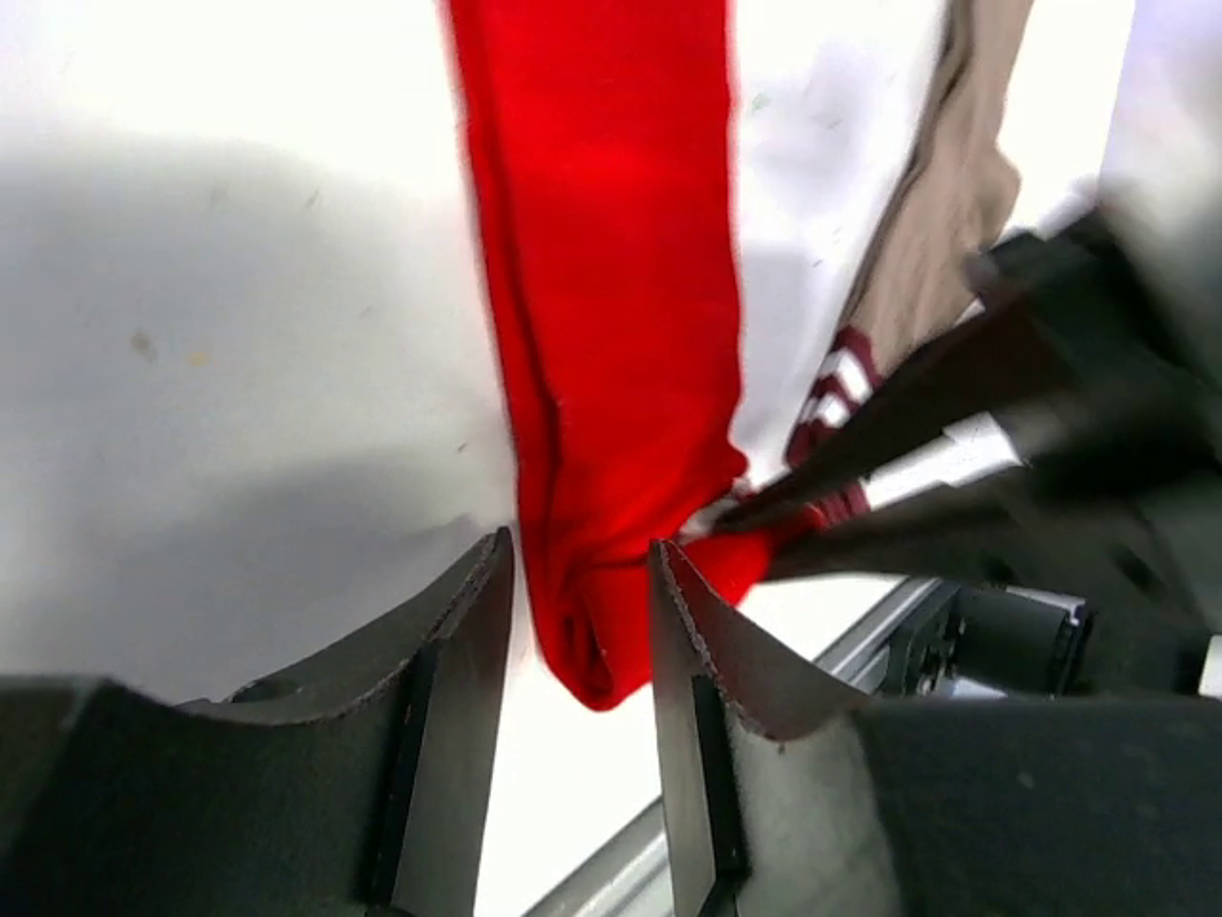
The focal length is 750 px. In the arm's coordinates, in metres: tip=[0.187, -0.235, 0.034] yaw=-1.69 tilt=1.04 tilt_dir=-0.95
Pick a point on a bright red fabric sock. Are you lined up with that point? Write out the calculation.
Bright red fabric sock: at (596, 96)
Where the gripper would land if lowered vertically: (495, 525)
Offset right in the picture ≈ 0.023 m
Offset up in the picture ≈ 0.089 m
Picture right, in the arm's axes = (cos(yaw), sin(yaw)) = (cos(-1.69), sin(-1.69)) = (-0.119, -0.993)
Picture up, in the arm's axes = (-sin(yaw), cos(yaw)) = (0.993, -0.119)
Move = offset right × picture right + offset up × picture up = 0.023 × (-0.119, -0.993) + 0.089 × (0.993, -0.119) = (0.086, -0.033) m
Goal = tip + move = (0.187, -0.235) + (0.086, -0.033) = (0.273, -0.268) m
Distance to move = √(0.086² + (-0.033)²) = 0.092 m
Lined up (within 0.02 m)? 0.092 ≥ 0.02, so no
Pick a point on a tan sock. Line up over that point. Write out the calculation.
Tan sock: at (957, 191)
Where the gripper would land if lowered vertically: (495, 525)
Offset right in the picture ≈ 0.258 m
Offset up in the picture ≈ 0.088 m
Picture right, in the arm's axes = (cos(yaw), sin(yaw)) = (cos(-1.69), sin(-1.69)) = (-0.119, -0.993)
Picture up, in the arm's axes = (-sin(yaw), cos(yaw)) = (0.993, -0.119)
Move = offset right × picture right + offset up × picture up = 0.258 × (-0.119, -0.993) + 0.088 × (0.993, -0.119) = (0.057, -0.267) m
Goal = tip + move = (0.187, -0.235) + (0.057, -0.267) = (0.244, -0.502) m
Distance to move = √(0.057² + (-0.267)²) = 0.273 m
Lined up before moving (within 0.02 m)? 0.273 ≥ 0.02, so no
